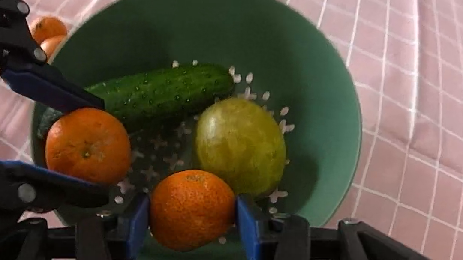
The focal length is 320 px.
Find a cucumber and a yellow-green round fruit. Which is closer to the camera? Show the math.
Cucumber: pixel (171, 93), depth ≈ 21.2 cm
Yellow-green round fruit: pixel (240, 145), depth ≈ 18.4 cm
Depths: 18.4 < 21.2
Closer to the camera: yellow-green round fruit
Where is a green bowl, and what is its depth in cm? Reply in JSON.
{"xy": [290, 68], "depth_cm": 22.9}
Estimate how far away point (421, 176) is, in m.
0.228
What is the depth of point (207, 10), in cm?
23.1
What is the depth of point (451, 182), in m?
0.223
